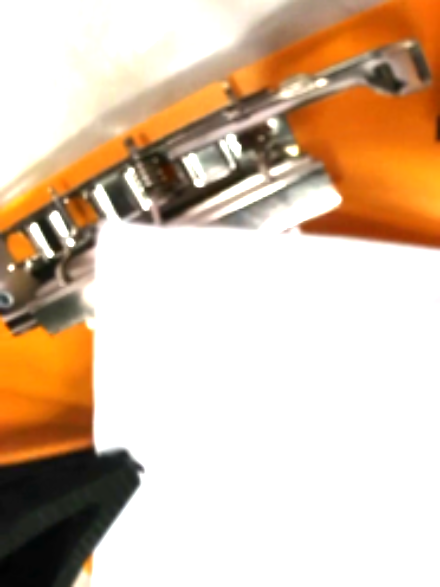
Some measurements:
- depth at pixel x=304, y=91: 8.4 cm
